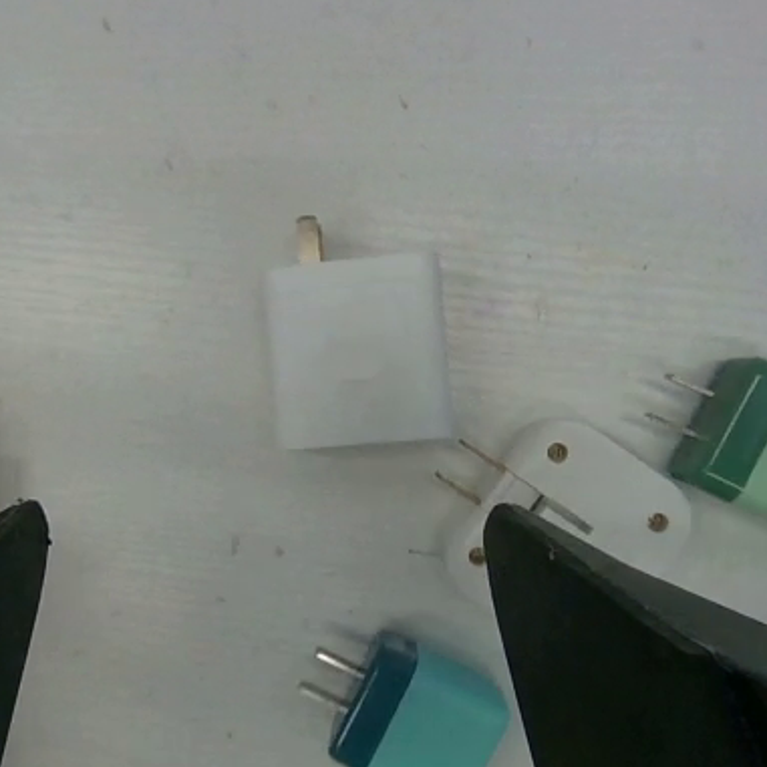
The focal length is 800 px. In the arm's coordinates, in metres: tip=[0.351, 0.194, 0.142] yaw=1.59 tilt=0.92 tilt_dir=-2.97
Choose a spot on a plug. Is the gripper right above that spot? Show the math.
Plug: pixel (419, 729)
Spot straight below the gripper: (341, 492)
Offset right in the picture ≈ 0.027 m
Offset up in the picture ≈ -0.071 m
Picture right, in the arm's axes = (cos(yaw), sin(yaw)) = (cos(1.59), sin(1.59)) = (-0.019, 1.000)
Picture up, in the arm's axes = (-sin(yaw), cos(yaw)) = (-1.000, -0.019)
Move = offset right × picture right + offset up × picture up = 0.027 × (-0.019, 1.000) + (-0.071) × (-1.000, -0.019) = (0.070, 0.028) m
New position = tip + move = (0.351, 0.194) + (0.070, 0.028) = (0.421, 0.222) m
Length of the move = √(0.070² + 0.028²) = 0.075 m
Lined up (within 0.02 m)? 0.075 ≥ 0.02, so no
